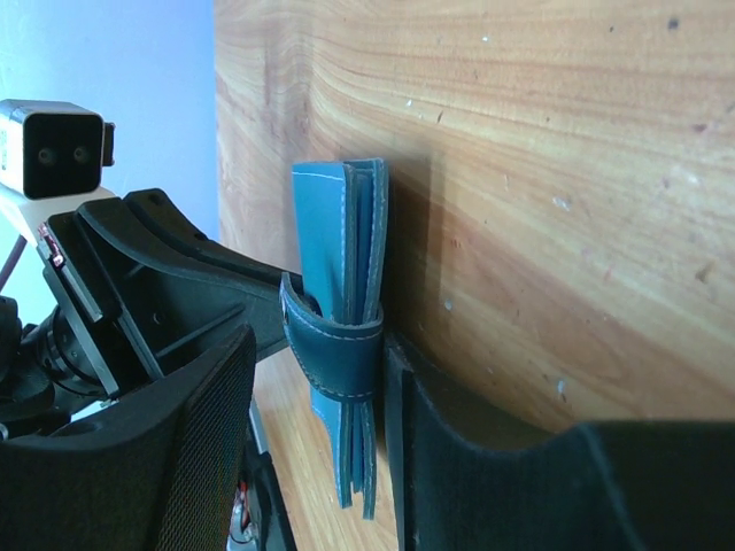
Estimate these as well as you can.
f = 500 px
Operator: Quick one: depth of the card holder at pixel (342, 241)?
Robot: About 13.2 centimetres.
Operator: please estimate depth for pixel (422, 301)
Robot: About 13.9 centimetres.
Operator: depth from camera for pixel (211, 398)
Robot: About 9.2 centimetres.
Operator: Okay, how far behind pixel (505, 330) does pixel (392, 52) sit?
Robot: About 3.8 centimetres.
Operator: What depth does the camera see pixel (52, 148) at?
Robot: About 22.3 centimetres.
Operator: Of pixel (562, 340) and pixel (200, 237), which lies nearer to the camera?
Robot: Pixel (562, 340).
Operator: how far is the card holder at pixel (342, 241) from pixel (562, 340) in real life
Robot: About 6.2 centimetres.
